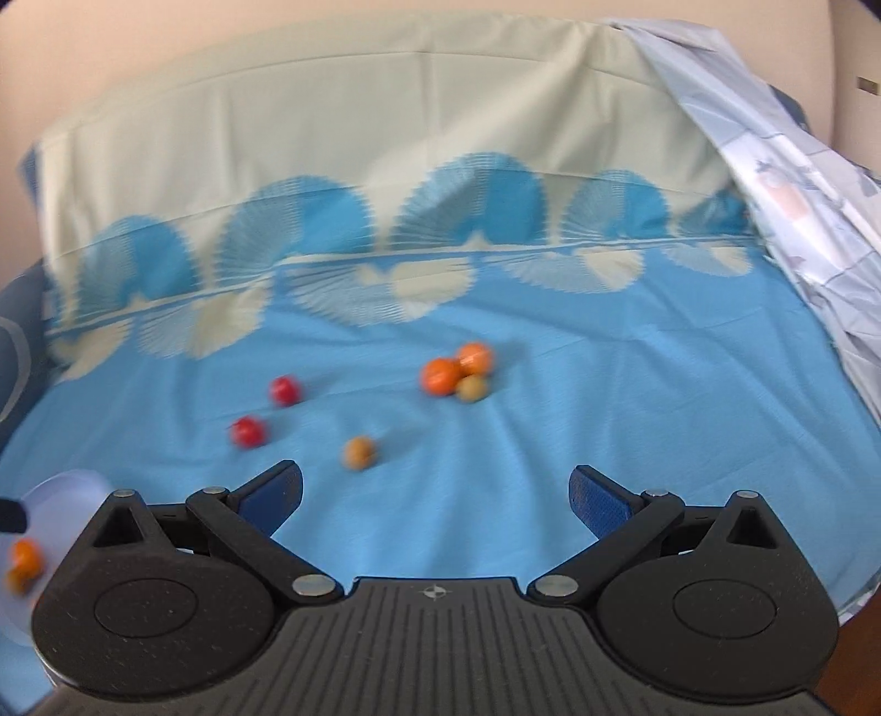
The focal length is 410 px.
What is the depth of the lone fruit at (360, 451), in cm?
33.8
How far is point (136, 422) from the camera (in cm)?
37.9
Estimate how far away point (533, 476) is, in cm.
31.5
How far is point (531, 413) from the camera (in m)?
0.369
